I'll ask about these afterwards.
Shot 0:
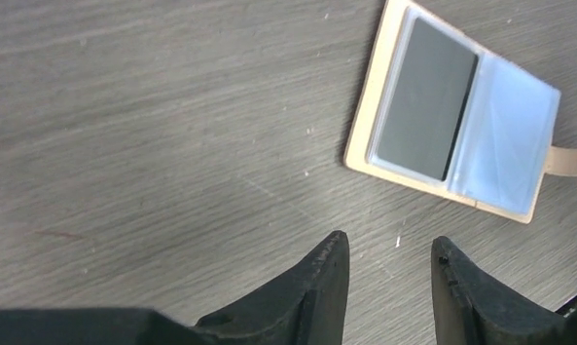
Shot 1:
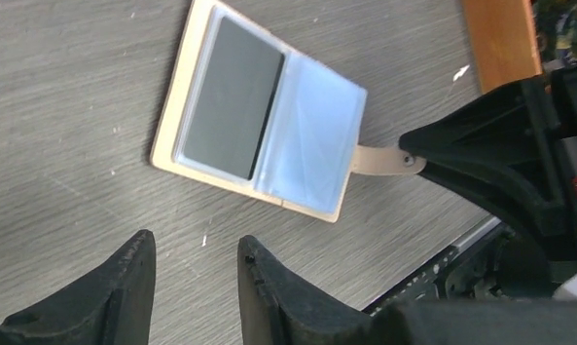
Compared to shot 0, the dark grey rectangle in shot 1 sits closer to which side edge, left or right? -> left
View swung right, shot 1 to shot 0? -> no
